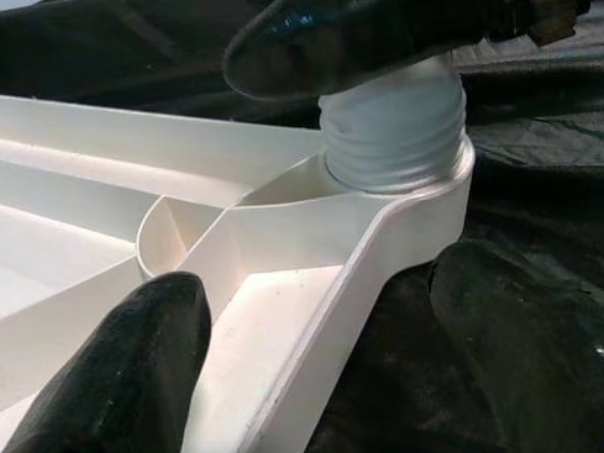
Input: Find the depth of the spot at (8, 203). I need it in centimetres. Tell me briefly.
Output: 22.5 cm, roughly.
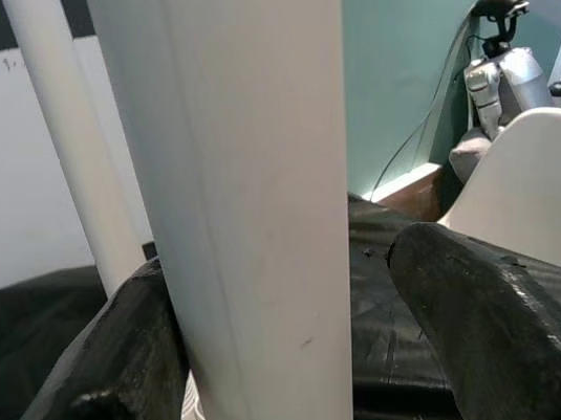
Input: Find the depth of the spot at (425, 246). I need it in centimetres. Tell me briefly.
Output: 9.0 cm, roughly.
